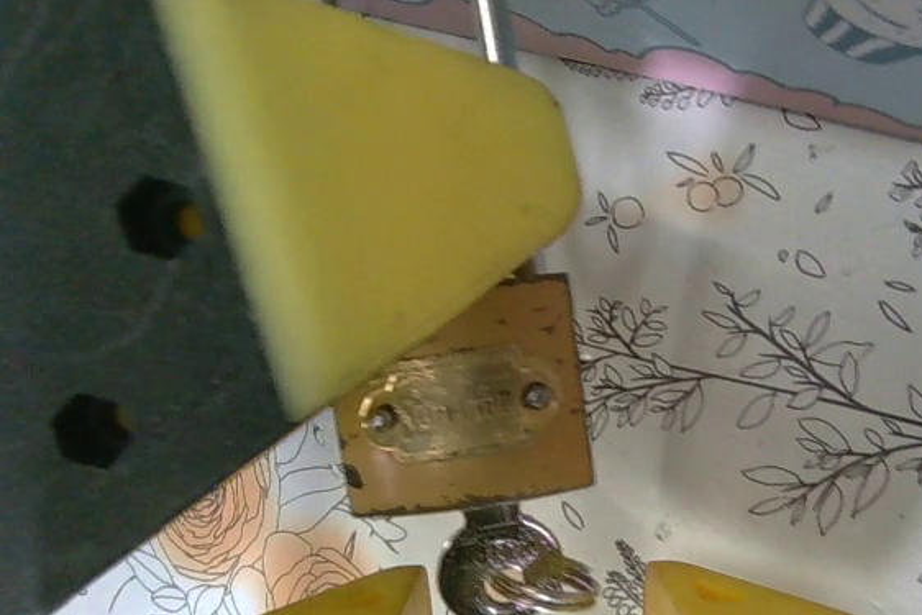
[request] Would a line sliding down from the top of the photo reach the key near (492, 571) before the padlock near (470, 394)?
[reply] no
[request] Measuring sideways from the pale blue tin near (739, 15), which edge of the frame, left or right, could a ruler reach in the shortest distance?
[reply] right
[request] Is it false that the pale blue tin near (739, 15) sits left of the photo's centre?
[reply] yes
